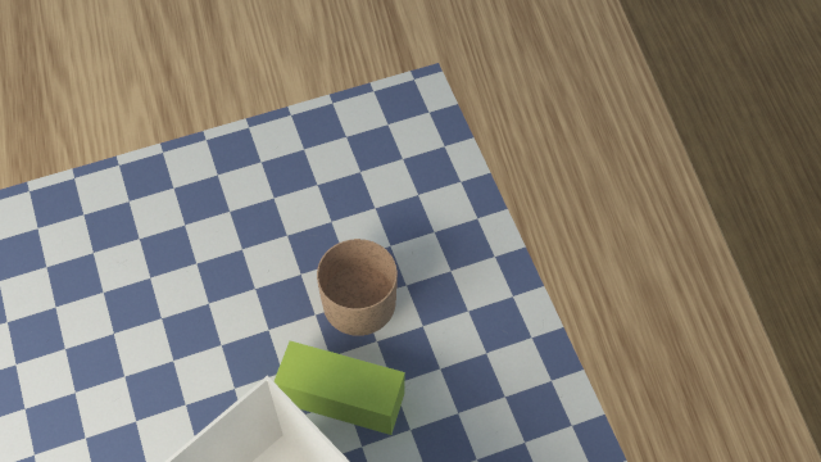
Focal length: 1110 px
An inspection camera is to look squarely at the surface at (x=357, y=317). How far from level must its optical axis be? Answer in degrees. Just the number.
1
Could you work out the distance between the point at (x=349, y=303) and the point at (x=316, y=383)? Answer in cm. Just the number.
8.3
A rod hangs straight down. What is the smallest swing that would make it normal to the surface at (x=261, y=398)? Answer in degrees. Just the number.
90
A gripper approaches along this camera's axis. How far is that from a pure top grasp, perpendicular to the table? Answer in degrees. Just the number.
30
